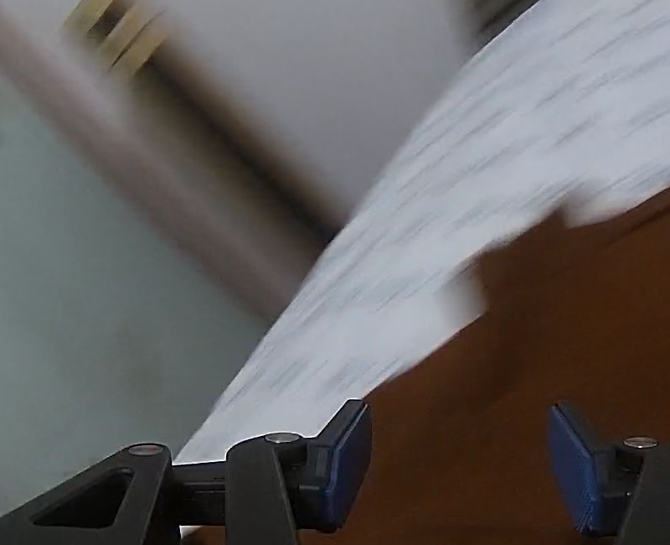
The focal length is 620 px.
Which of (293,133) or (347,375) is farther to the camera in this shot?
(293,133)

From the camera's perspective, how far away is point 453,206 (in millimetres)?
455

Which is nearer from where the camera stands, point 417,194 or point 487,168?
point 487,168

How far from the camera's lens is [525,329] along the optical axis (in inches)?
11.47

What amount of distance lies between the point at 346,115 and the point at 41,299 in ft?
2.262

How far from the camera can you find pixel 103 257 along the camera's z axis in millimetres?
1144

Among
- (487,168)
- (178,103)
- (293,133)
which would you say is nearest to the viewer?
(487,168)

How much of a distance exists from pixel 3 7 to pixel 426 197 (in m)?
1.204

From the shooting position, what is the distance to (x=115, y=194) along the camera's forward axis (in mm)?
1292

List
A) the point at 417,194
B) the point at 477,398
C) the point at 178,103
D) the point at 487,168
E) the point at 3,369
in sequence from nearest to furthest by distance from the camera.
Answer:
the point at 477,398, the point at 487,168, the point at 417,194, the point at 3,369, the point at 178,103

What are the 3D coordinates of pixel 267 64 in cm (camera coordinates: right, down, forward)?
(-14.6, -41.4, 121.4)

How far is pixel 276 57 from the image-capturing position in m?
1.205

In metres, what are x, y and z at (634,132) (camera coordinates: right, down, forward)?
(0.187, -0.090, 0.356)

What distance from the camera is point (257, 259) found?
1424 mm

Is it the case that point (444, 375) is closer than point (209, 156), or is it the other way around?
point (444, 375)

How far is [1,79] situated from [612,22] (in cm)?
120.8

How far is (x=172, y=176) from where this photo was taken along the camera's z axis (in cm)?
134.9

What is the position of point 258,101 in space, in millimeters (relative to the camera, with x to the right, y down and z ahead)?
(-165, -348, 1250)

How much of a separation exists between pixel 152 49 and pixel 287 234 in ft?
1.340

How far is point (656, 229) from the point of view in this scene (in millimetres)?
283

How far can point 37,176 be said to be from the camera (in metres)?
1.115

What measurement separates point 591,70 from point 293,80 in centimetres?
85.8

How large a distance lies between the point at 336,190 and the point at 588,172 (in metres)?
0.975
